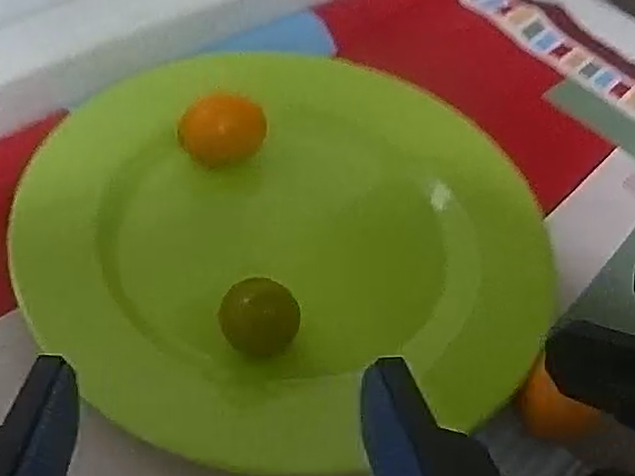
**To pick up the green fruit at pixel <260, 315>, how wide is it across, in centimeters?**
2.7 centimeters

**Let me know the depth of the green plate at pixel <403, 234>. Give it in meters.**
0.283 meters

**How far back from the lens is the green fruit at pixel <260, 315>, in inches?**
8.8 inches

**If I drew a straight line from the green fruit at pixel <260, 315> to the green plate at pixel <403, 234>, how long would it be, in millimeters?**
90 millimeters

